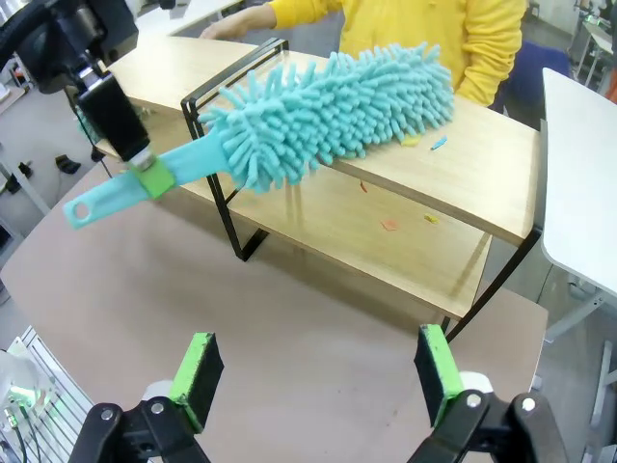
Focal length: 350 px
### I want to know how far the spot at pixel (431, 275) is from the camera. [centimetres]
approx. 45.6 centimetres

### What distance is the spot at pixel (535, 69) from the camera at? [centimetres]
approx. 149.2 centimetres

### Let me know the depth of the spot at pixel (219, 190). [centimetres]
approx. 51.5 centimetres

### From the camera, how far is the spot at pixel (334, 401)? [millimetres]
approx. 514 millimetres

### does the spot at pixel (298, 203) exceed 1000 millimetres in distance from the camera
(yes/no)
no

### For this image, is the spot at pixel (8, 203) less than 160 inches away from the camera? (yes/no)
yes

